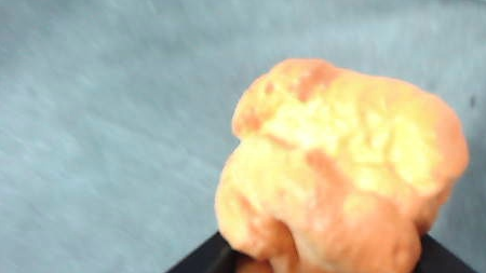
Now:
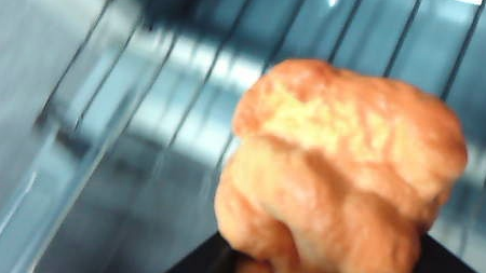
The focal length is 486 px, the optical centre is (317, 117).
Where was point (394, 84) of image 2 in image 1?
moved
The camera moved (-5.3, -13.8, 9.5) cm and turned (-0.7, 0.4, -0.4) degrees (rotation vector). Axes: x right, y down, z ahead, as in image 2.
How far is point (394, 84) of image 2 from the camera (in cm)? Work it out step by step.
In image 1: it moved, so can't triangulate
Depth ≈ 10.3 cm
